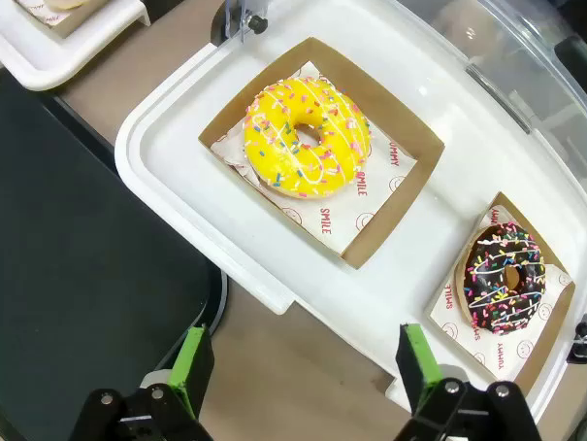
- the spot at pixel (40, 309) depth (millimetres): 244
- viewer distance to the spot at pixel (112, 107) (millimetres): 271
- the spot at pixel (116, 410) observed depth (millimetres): 81
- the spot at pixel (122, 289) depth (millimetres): 248
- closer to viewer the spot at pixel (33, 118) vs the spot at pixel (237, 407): spot at pixel (237, 407)
